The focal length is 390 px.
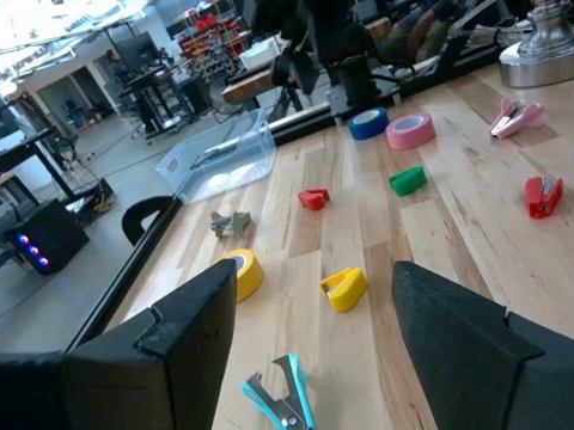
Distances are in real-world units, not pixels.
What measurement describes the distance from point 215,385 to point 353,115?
66.7 centimetres

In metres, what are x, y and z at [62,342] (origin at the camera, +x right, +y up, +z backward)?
(-1.338, -0.760, -2.274)

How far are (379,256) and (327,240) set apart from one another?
0.243ft

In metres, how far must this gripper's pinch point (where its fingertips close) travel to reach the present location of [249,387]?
0.191

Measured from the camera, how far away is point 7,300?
125.28 inches

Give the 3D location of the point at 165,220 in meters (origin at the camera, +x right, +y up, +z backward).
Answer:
(-0.206, -0.009, -0.654)

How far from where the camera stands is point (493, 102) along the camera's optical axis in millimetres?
536

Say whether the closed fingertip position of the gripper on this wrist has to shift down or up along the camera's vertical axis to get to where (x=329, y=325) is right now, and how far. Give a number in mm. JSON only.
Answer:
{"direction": "down", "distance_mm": 71}

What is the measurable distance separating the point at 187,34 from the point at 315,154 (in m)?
5.028

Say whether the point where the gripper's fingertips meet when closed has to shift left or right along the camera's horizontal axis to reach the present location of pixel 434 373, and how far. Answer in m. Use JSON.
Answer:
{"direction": "right", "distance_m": 0.023}

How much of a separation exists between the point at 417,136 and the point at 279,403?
38.9 centimetres

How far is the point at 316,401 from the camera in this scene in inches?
10.43

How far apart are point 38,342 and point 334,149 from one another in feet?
8.438

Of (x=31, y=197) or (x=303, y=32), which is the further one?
(x=31, y=197)

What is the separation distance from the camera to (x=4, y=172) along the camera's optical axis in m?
3.477

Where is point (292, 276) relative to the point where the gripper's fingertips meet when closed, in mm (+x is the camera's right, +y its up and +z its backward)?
(-4, -43, -286)

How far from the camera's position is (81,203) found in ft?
13.192

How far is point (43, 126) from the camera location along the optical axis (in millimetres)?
4494

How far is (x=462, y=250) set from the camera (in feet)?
1.074

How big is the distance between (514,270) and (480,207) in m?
0.092

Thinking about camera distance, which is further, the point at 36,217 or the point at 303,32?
the point at 36,217

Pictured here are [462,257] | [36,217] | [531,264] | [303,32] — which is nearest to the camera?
[531,264]

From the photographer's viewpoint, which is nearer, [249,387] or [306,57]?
[249,387]

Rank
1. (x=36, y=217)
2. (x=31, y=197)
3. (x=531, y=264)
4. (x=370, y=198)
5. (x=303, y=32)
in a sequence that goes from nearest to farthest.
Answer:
(x=531, y=264), (x=370, y=198), (x=303, y=32), (x=36, y=217), (x=31, y=197)

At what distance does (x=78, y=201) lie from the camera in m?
4.079

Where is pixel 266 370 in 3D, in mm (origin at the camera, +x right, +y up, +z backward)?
(-17, -124, -306)

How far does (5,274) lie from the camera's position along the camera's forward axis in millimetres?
3694
